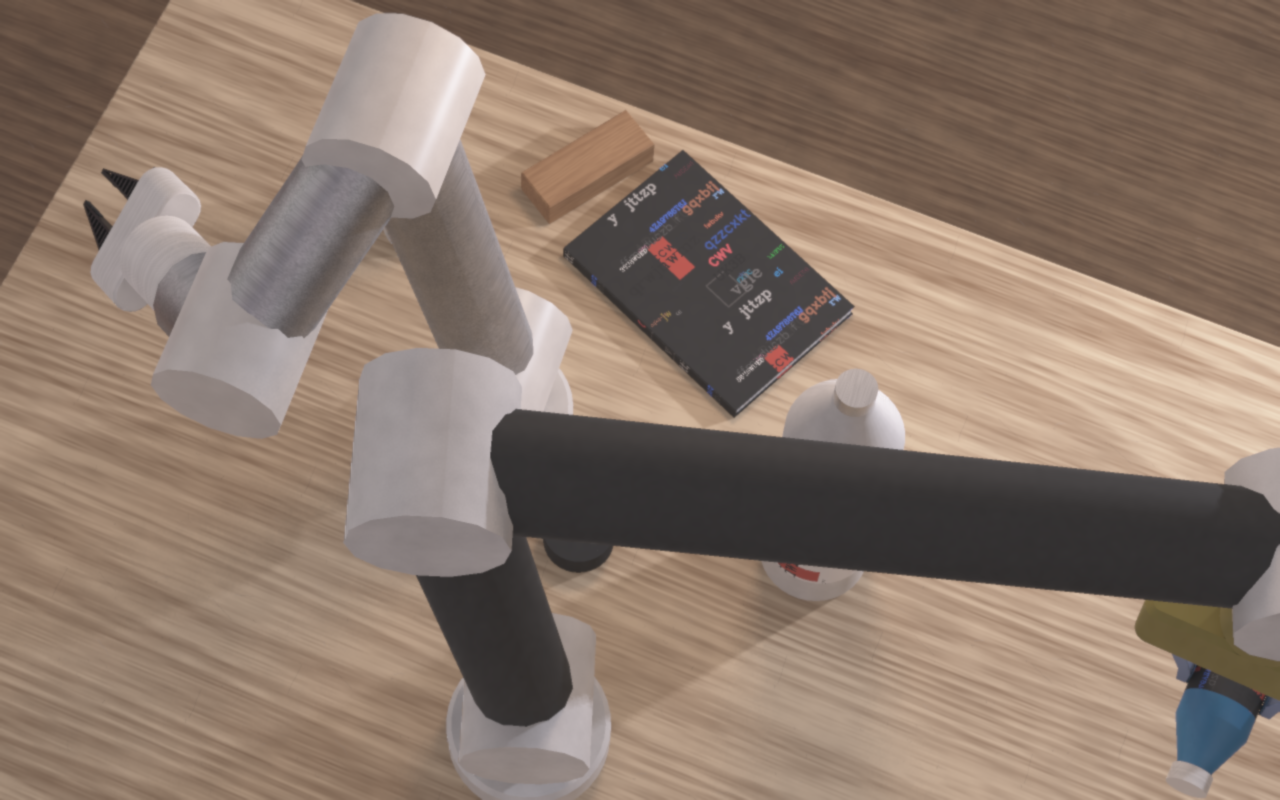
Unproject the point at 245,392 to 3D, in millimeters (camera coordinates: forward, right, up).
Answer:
(1631, -259, 5)

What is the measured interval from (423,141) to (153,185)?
0.950 feet

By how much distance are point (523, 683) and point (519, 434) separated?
0.34 metres

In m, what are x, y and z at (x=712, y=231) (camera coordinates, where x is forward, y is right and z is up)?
(2.113, 0.062, 0.143)

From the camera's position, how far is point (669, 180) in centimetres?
213.2

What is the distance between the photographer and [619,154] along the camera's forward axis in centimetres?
212.2

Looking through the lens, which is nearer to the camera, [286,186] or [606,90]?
[286,186]

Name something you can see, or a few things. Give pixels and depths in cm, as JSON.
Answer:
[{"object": "block", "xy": [587, 166], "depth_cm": 211.6}]

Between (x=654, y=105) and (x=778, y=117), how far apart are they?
0.15 metres

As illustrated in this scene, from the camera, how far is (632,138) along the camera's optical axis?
2129mm

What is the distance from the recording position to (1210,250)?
9.739 feet

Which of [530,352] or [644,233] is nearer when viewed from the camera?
[530,352]

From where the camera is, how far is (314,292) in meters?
1.65

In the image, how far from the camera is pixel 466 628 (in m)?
1.61

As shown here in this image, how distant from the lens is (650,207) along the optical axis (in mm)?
2120

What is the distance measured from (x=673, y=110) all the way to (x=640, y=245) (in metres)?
0.95

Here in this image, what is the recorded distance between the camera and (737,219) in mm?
2118

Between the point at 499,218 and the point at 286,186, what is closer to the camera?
the point at 286,186
